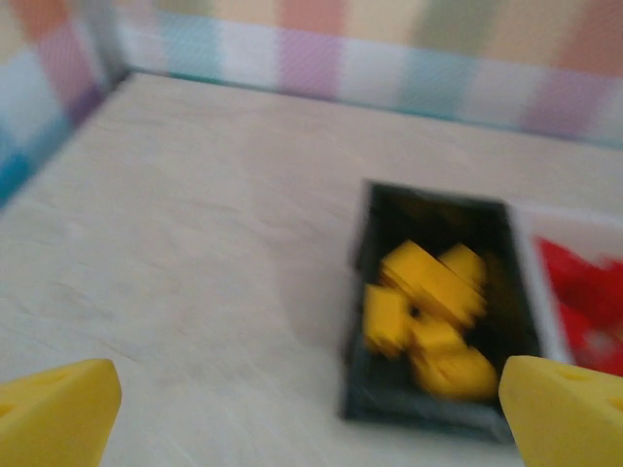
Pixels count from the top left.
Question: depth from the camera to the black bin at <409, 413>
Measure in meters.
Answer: About 0.248m.

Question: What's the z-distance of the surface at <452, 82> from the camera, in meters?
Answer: About 0.513m.

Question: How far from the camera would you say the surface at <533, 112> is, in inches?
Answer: About 20.5in.

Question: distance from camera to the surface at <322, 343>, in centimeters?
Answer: About 31.3cm.

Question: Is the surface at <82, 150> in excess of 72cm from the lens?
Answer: No.

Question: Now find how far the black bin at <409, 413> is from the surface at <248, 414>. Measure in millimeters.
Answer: About 113mm.

